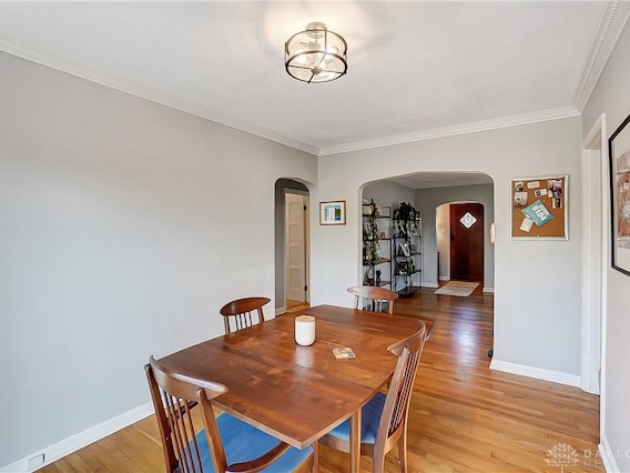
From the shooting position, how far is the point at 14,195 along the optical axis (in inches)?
73.8

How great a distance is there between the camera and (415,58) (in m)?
2.06

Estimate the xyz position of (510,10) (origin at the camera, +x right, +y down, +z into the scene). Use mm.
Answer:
(953, -1099, 1610)

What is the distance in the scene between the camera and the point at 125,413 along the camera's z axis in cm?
240

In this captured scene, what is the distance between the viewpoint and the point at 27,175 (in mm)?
1922

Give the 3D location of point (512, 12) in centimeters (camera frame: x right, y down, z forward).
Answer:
(97, -110, 163)

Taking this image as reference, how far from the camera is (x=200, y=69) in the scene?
7.23 feet

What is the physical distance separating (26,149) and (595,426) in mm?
4115

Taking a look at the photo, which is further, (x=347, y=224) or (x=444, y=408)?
(x=347, y=224)

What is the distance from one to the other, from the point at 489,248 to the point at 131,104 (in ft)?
25.0

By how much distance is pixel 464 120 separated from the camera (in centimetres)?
322

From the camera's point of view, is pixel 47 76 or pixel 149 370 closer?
pixel 149 370

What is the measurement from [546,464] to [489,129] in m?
2.75

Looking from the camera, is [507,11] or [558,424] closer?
[507,11]

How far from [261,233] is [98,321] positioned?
171 centimetres

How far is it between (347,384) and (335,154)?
3.36 metres

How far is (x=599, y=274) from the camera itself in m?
2.73

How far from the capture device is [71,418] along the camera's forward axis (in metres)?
2.12

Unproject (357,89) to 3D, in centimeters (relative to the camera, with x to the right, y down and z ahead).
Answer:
(33, -112, 252)

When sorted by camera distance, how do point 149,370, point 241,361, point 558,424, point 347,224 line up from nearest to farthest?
point 149,370, point 241,361, point 558,424, point 347,224

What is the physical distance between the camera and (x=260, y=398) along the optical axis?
4.11 feet

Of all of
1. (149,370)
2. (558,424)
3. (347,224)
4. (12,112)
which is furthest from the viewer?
(347,224)

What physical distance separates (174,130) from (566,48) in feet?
9.02
